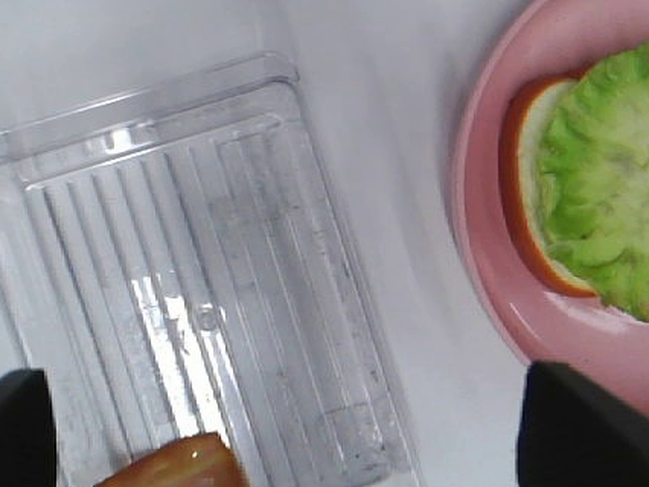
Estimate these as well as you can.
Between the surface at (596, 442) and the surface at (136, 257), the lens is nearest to the surface at (596, 442).
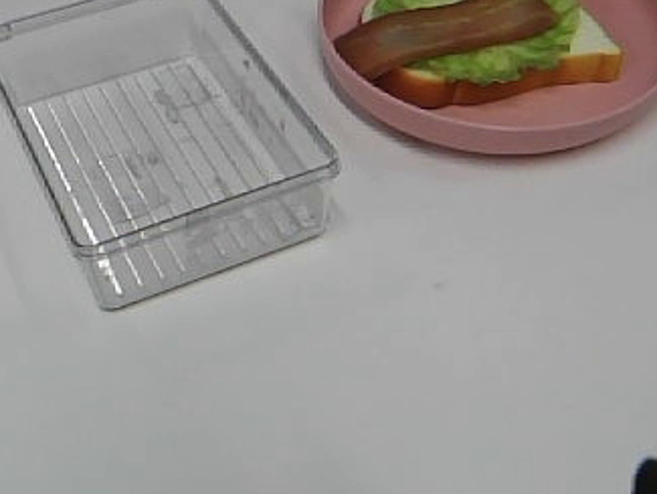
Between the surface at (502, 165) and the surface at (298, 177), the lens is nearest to the surface at (298, 177).
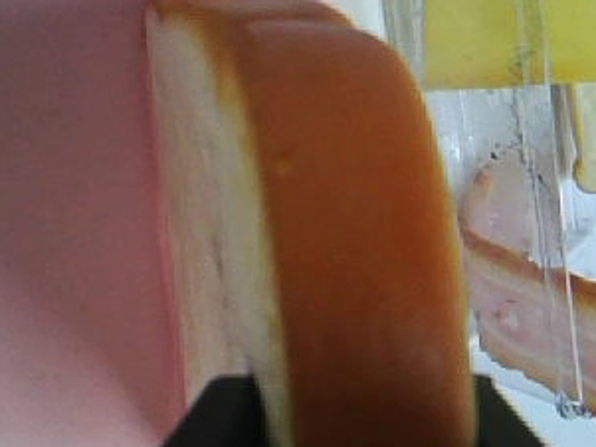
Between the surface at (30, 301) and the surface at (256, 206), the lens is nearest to the surface at (256, 206).
